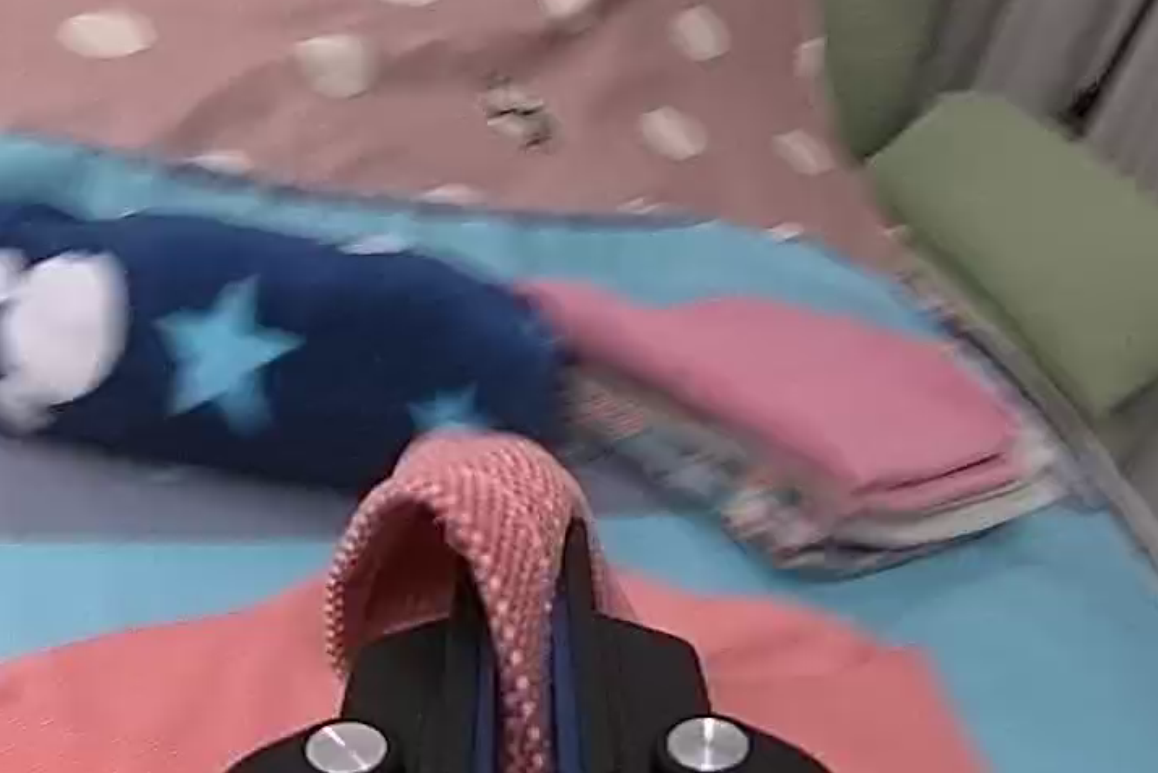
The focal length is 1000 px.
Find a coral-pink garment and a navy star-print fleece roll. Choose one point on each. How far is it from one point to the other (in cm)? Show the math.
Coral-pink garment: pixel (885, 420), depth ≈ 47.4 cm
Navy star-print fleece roll: pixel (237, 347), depth ≈ 39.1 cm
Difference in the image plane ≈ 29.9 cm
Depth difference = 47.4 - 39.1 = 8.3 cm
Distance = √(difference in the image plane² + depth difference²) = √(29.9² + 8.3²) = 31.0 cm
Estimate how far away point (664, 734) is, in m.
0.078
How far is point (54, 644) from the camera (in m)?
0.286
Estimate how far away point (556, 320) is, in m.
0.546
